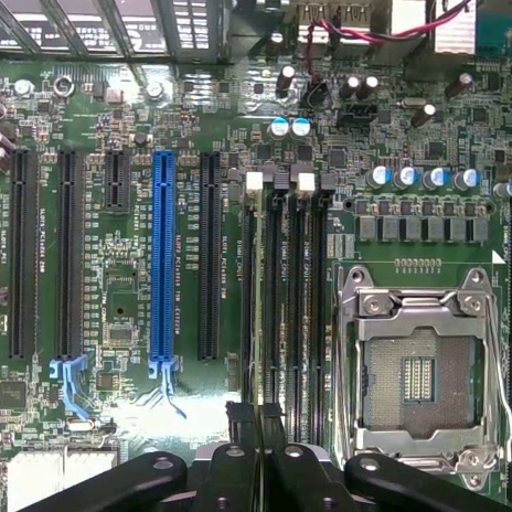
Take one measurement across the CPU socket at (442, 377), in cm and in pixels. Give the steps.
Real size ≈ 6.9 cm
Edges: (352, 377), (499, 377)
Size in pixels = 499 - 352 = 147 px
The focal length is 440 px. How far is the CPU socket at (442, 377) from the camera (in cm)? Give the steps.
Depth = focal length * real size / size in pixels = 440 * 6.9 / 147 = 20.7 cm
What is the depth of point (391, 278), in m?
0.198
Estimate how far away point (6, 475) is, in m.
0.191
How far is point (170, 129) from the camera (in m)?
0.196
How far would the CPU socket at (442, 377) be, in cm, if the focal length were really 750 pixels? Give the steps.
Depth = focal length * real size / size in pixels = 750 * 6.9 / 147 = 35.2 cm
